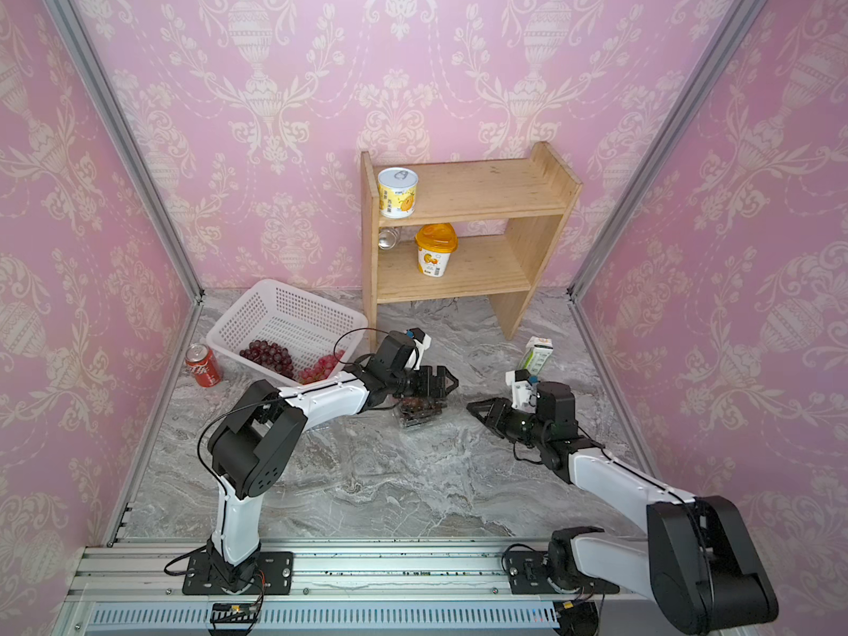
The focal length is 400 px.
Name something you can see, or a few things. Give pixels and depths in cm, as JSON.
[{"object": "small glass jar on shelf", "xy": [388, 236], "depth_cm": 96.4}, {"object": "orange lid white cup", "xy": [435, 243], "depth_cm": 89.5}, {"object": "wooden two-tier shelf", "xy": [483, 230], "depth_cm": 109.5}, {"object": "aluminium rail frame", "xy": [457, 584], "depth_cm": 74.4}, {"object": "yellow white can on shelf", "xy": [397, 196], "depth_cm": 72.2}]
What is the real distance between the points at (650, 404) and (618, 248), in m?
0.420
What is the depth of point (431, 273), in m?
0.953
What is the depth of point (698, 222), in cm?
82.0
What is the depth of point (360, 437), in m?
0.933
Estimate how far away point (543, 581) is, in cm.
74.0
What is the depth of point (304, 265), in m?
1.188
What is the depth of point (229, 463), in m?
0.510
